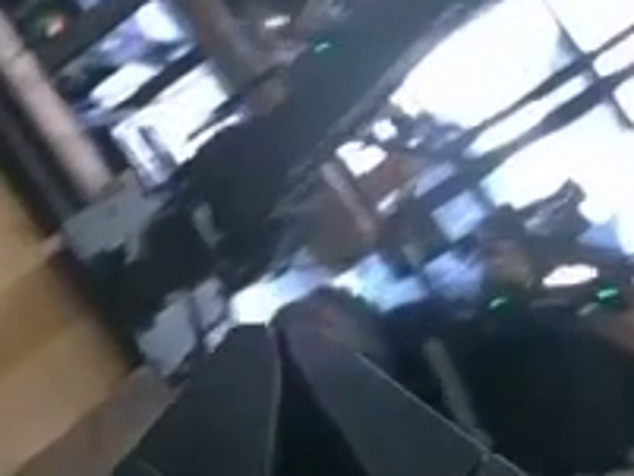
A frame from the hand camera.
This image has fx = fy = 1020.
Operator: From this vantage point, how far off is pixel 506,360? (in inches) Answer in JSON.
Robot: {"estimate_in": 93.4}
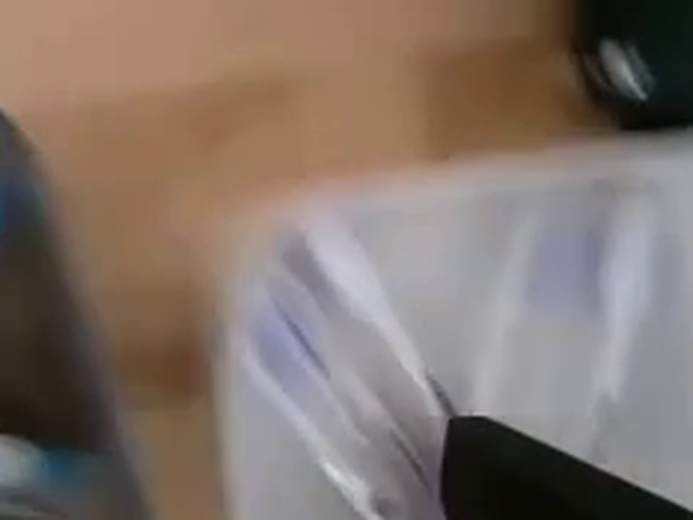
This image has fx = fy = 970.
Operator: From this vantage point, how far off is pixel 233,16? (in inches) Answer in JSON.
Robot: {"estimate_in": 9.9}
